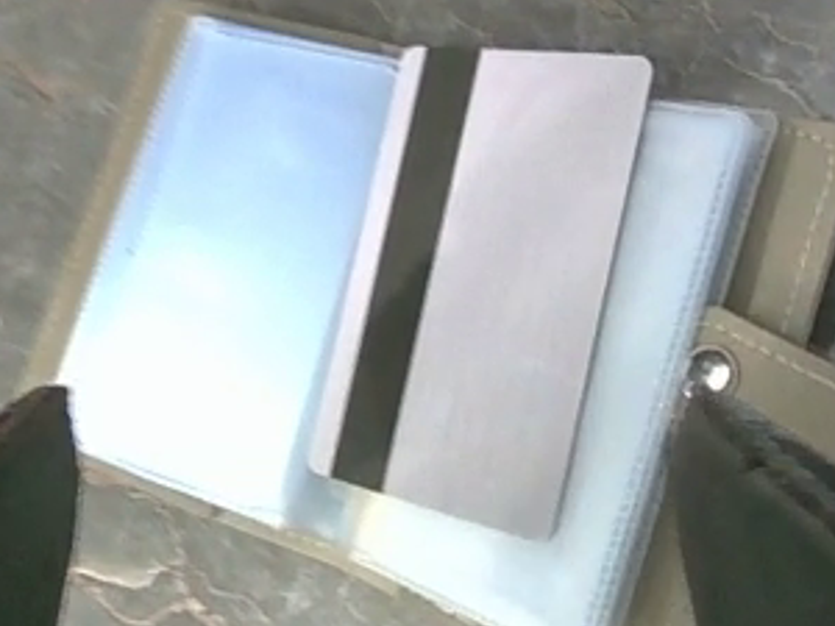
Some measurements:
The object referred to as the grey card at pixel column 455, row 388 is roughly 8 centimeters long.
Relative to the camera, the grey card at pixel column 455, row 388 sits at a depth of 22 centimeters.
